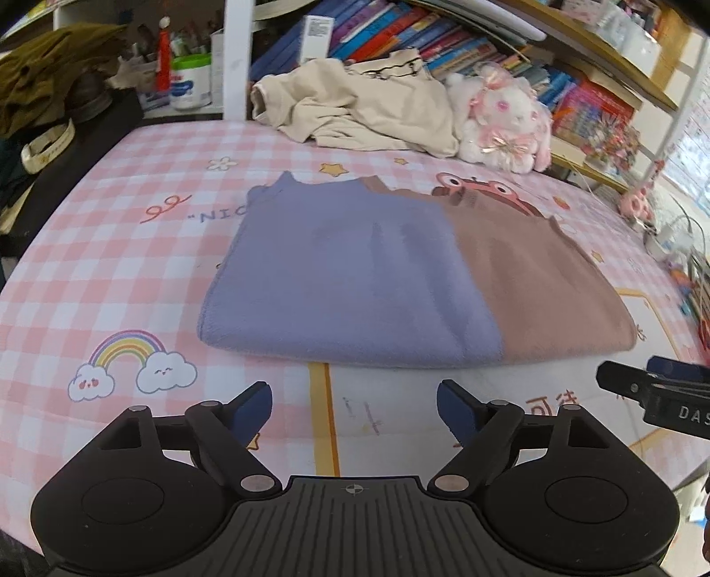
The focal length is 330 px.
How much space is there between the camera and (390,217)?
30.7 centimetres

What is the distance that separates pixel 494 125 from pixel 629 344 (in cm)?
37.8

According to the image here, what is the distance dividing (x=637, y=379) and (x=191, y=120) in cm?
66.4

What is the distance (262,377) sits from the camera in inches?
8.15

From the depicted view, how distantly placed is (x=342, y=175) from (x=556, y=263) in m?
0.269

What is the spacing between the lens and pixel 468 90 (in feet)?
1.388

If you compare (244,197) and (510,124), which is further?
(510,124)

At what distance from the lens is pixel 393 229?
293 millimetres

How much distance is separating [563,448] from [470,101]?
0.523 metres

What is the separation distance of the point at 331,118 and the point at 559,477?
1.585 feet

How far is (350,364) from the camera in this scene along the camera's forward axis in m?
0.218

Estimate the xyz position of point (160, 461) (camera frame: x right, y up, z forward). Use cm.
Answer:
(-4.5, -3.5, 6.0)

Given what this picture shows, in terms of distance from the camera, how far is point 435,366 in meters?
0.214

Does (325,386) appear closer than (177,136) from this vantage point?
Yes

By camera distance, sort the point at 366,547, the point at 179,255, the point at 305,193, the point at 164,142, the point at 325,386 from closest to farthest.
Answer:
1. the point at 366,547
2. the point at 325,386
3. the point at 179,255
4. the point at 305,193
5. the point at 164,142

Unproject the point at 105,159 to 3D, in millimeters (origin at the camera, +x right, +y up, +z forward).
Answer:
(-367, 216, 346)

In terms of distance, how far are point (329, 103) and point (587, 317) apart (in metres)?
0.434

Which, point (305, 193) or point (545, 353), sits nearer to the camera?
point (545, 353)

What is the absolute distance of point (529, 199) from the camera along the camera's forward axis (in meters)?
0.457

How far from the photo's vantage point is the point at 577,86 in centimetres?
46.7

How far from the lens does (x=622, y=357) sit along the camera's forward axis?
0.280 m

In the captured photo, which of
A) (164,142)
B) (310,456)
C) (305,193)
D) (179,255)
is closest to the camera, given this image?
(310,456)

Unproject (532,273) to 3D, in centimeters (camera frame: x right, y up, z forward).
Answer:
(16.9, 3.2, 28.4)
